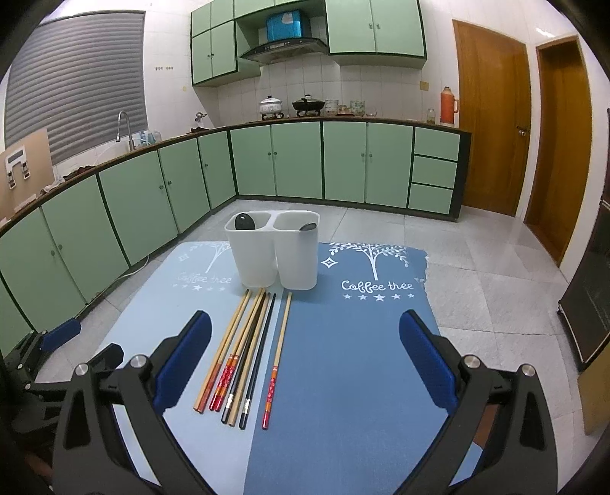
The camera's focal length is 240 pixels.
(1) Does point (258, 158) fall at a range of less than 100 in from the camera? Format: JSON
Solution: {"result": true}
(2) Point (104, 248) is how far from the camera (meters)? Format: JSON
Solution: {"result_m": 1.061}
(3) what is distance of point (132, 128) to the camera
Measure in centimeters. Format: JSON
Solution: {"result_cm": 143.8}
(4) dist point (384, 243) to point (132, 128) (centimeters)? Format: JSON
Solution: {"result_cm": 230.0}
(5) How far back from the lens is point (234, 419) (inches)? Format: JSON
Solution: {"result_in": 8.3}
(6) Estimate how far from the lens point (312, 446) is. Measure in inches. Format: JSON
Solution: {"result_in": 7.3}
